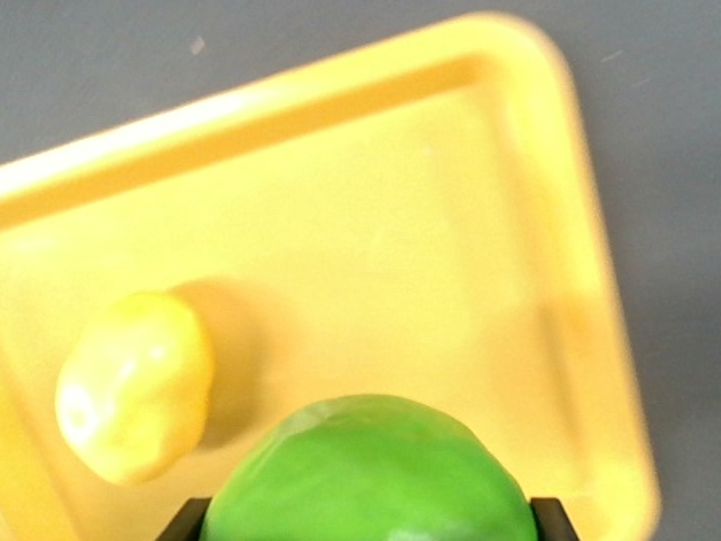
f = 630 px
Q1. Need depth of the point seen at x=367, y=538 from the camera. Use m.
A1. 0.115 meters

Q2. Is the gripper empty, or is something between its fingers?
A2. Something is between its fingers

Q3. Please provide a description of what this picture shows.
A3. A gripper at the bottom of the view appears to hold a rounded green object above a yellow tray, in which a lumpy yellow object rests on a dark surface's tray.

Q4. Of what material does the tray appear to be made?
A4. Apparently plastic

Q5. Depth estimate for the tray seen at x=414, y=227, please. Use m.
A5. 0.291 meters

Q6. Which one is farther, camera-wise: the spot at x=716, y=493 or the spot at x=113, y=393?
A6. the spot at x=716, y=493

Q7. Along the viewing direction, how far away is the spot at x=44, y=482, in m?
A7. 0.332 meters

